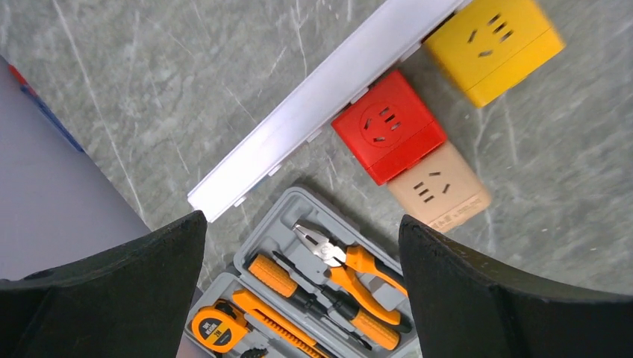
**Question:** does the surface at (484, 60) exceed 360 mm in distance from the camera
Answer yes or no.
**Answer:** No

**Question:** Please estimate how far the surface at (269, 226) lies from the surface at (484, 60). Reply in plain English.
**Answer:** Between the surface at (269, 226) and the surface at (484, 60), the distance is 232 mm.

**Question:** which is deeper the surface at (269, 226) or the surface at (530, 50)
Reply in plain English.
**Answer:** Of the pair the surface at (269, 226) and the surface at (530, 50), the one farther out is the surface at (269, 226).

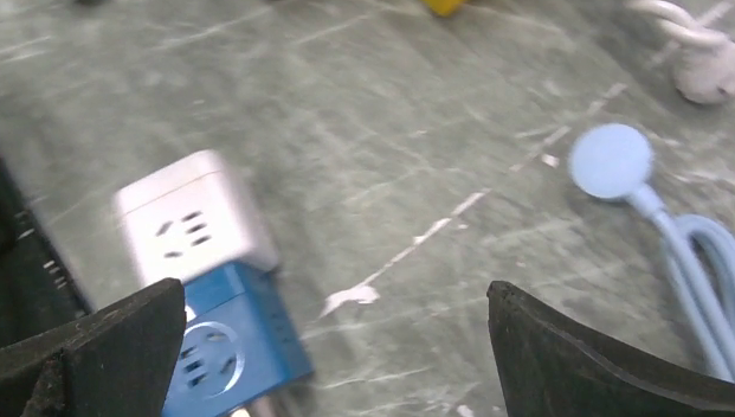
**Question:** does the surface at (363, 23) exceed 140 mm in distance from the camera
Answer yes or no.
**Answer:** Yes

**Question:** Please estimate how far the surface at (662, 289) lies from the surface at (451, 314). Reply in plain English.
**Answer:** Between the surface at (662, 289) and the surface at (451, 314), the distance is 109 mm.

**Question:** which is deeper the surface at (230, 397) or the surface at (451, 314)
Reply in plain English.
**Answer:** Of the pair the surface at (230, 397) and the surface at (451, 314), the one farther out is the surface at (451, 314).

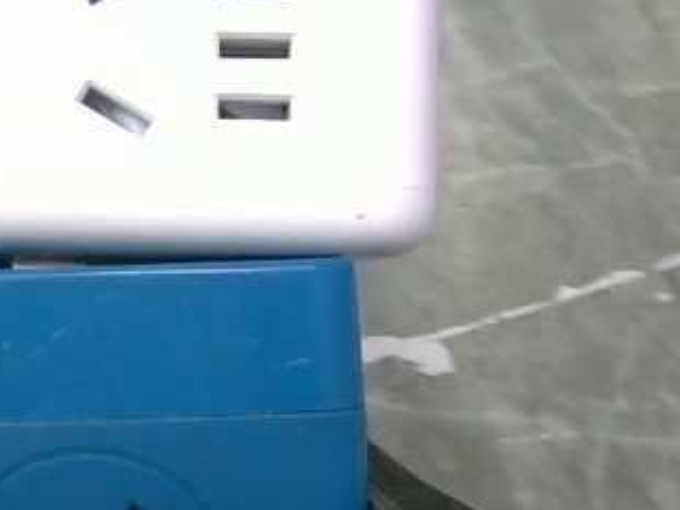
**Question:** does the surface at (18, 443) exceed 58 mm in distance from the camera
Answer yes or no.
**Answer:** Yes

**Question:** Please estimate how far the surface at (135, 224) lies from the surface at (31, 370). Reply in plain English.
**Answer:** Between the surface at (135, 224) and the surface at (31, 370), the distance is 18 mm.

**Question:** which is deeper the surface at (263, 504) or the surface at (624, 485)
Reply in plain English.
**Answer:** Of the pair the surface at (263, 504) and the surface at (624, 485), the one farther out is the surface at (624, 485).

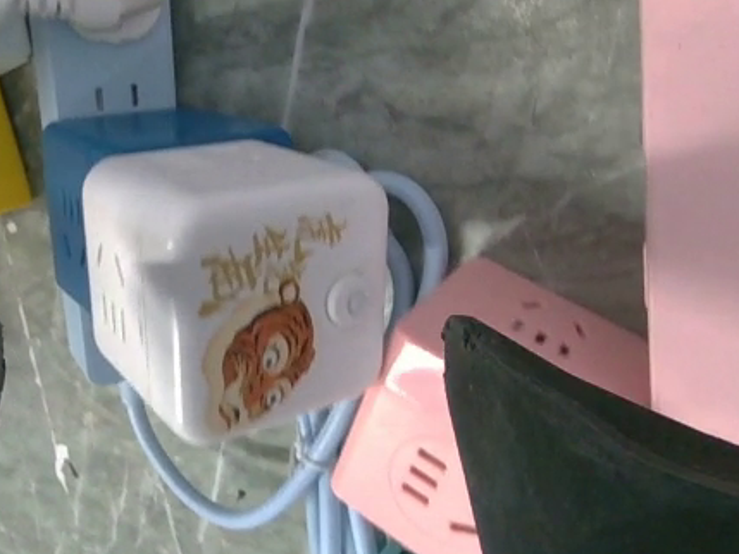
**Question:** does the surface at (736, 289) exceed 300 mm in distance from the camera
Answer yes or no.
**Answer:** No

**Question:** Please estimate how far the surface at (369, 391) lies from the surface at (658, 162). Reply in plain English.
**Answer:** Between the surface at (369, 391) and the surface at (658, 162), the distance is 87 mm.

**Question:** which is deeper the surface at (429, 40) or the surface at (658, 162)
Reply in plain English.
**Answer:** Of the pair the surface at (429, 40) and the surface at (658, 162), the one farther out is the surface at (429, 40).

